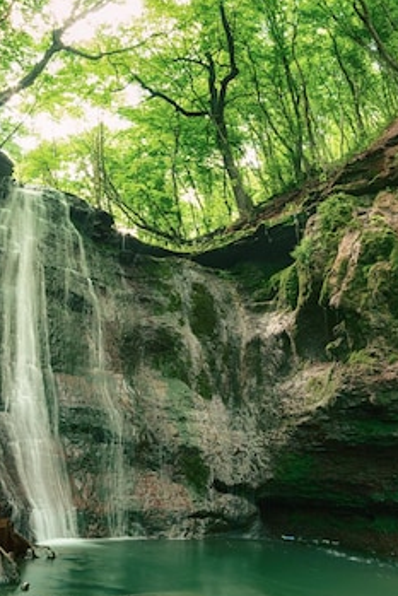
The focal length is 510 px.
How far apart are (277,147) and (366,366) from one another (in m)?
12.0

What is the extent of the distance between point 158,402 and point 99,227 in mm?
5217

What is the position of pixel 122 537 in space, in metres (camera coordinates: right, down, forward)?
(-1.51, 4.73, 9.49)

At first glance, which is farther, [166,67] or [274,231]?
[166,67]

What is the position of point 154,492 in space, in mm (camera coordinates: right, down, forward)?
(-944, 4156, 10402)

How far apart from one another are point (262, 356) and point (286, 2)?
11282 mm

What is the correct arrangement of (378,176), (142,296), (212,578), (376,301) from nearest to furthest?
(212,578)
(376,301)
(378,176)
(142,296)

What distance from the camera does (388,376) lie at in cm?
884

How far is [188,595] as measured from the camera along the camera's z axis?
5881 millimetres

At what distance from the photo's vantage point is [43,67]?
1559cm

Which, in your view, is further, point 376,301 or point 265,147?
point 265,147

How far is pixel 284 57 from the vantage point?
666 inches

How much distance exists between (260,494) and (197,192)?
54.1 feet

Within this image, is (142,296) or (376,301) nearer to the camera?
(376,301)

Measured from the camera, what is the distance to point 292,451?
10.6 metres

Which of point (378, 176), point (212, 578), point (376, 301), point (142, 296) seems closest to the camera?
point (212, 578)

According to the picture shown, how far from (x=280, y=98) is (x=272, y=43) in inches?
91.8

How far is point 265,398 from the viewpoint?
12.0m

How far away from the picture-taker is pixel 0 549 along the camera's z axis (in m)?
5.88

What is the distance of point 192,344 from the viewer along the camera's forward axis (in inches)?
522

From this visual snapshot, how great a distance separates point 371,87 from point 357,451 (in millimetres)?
11891

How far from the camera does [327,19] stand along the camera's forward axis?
1621 cm

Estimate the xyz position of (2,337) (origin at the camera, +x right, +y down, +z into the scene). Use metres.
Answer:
(-4.13, 0.84, 10.34)
